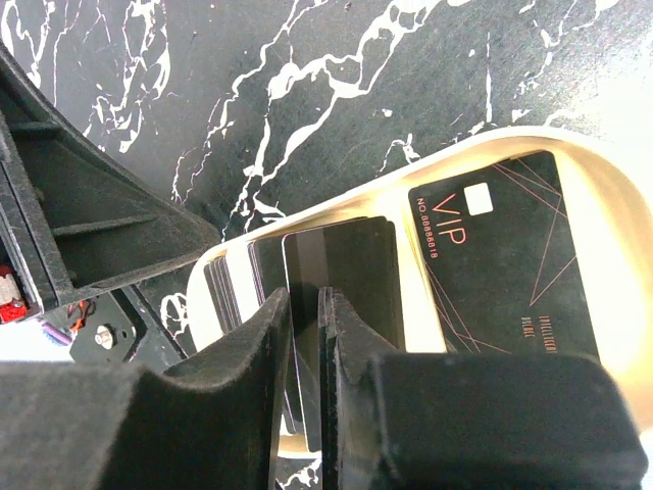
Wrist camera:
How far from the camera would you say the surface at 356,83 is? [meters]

0.177 meters.

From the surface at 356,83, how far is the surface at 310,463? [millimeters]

210 millimeters.

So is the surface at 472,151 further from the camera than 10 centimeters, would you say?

Yes.

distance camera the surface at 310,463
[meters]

0.236 meters.

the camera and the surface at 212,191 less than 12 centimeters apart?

No.

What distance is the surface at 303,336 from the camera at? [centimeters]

14.8 centimeters.

